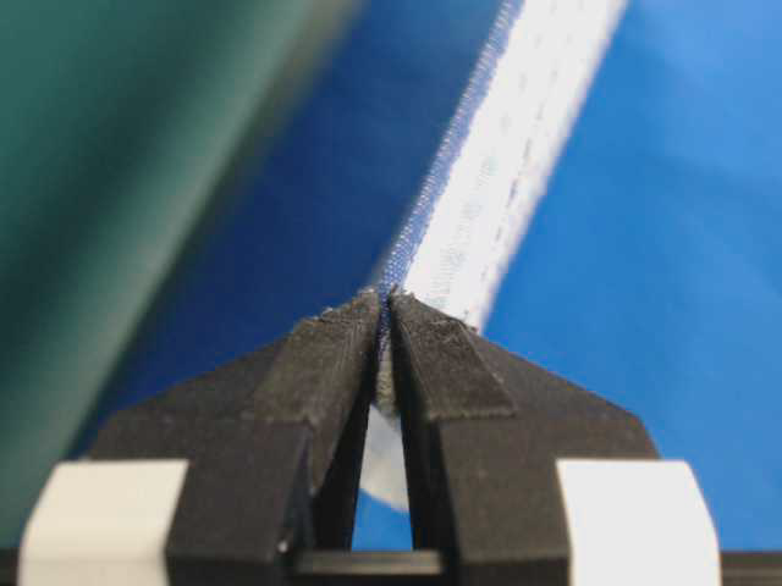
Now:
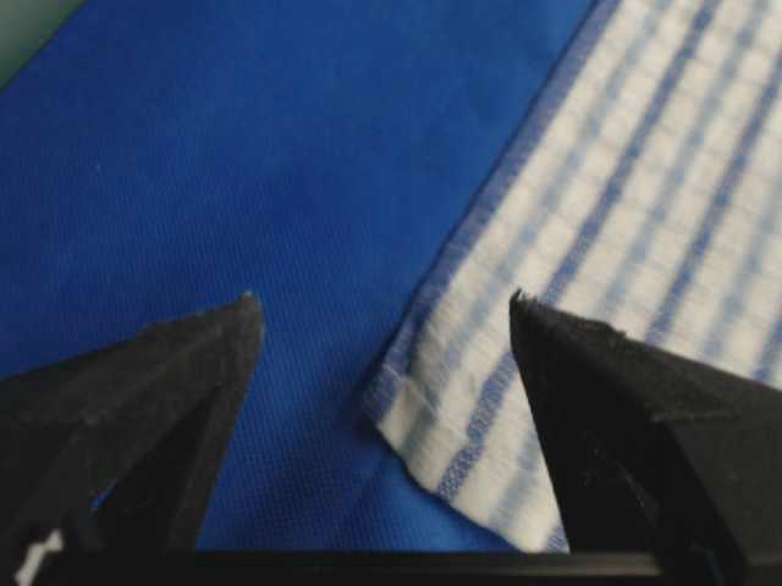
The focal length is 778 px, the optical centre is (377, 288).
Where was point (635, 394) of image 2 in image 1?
on the gripper
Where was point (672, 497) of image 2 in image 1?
on the gripper
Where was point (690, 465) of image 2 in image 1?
on the gripper
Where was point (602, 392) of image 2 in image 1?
on the gripper
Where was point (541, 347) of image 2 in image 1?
on the gripper
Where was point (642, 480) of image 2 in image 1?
on the gripper
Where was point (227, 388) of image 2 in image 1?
on the gripper
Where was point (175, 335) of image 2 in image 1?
on the gripper
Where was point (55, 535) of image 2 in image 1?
on the gripper
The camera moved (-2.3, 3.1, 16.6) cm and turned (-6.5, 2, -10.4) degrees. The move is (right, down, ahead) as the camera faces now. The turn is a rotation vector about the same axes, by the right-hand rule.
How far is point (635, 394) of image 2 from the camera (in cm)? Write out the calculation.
Same point in image 1: it moves with the camera, so can't triangulate
Depth ≈ 10.3 cm
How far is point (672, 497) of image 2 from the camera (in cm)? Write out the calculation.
Same point in image 1: it moves with the camera, so can't triangulate
Depth ≈ 8.9 cm
